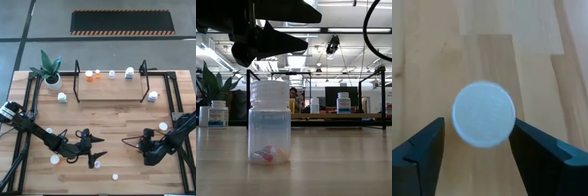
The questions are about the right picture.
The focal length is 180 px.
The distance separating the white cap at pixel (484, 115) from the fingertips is 3.9 cm.
